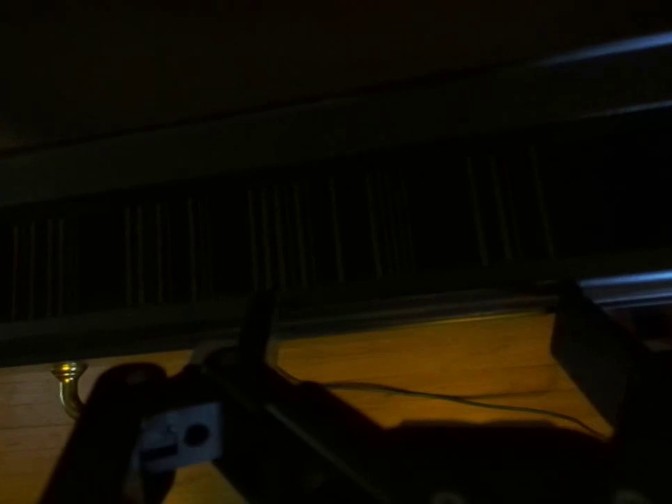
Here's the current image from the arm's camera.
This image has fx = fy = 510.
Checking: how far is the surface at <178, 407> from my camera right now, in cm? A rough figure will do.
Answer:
11 cm
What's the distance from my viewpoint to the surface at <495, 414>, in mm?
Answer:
1185 mm
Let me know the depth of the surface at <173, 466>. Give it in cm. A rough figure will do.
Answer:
11 cm
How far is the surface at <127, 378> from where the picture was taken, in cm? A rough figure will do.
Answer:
10 cm
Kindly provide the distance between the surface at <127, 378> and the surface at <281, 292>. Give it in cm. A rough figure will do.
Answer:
7 cm
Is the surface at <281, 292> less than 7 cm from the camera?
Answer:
no
